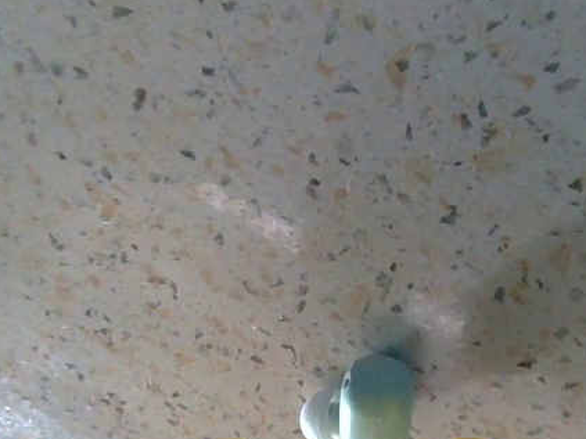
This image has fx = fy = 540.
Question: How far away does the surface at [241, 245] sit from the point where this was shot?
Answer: ~0.107m

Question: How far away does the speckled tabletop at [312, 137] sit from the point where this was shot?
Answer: ~0.094m

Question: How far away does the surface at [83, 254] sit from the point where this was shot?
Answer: ~0.122m

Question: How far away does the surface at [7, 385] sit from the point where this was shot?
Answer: ~0.150m

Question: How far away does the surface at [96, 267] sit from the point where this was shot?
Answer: ~0.122m

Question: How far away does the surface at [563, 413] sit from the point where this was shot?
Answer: ~0.097m

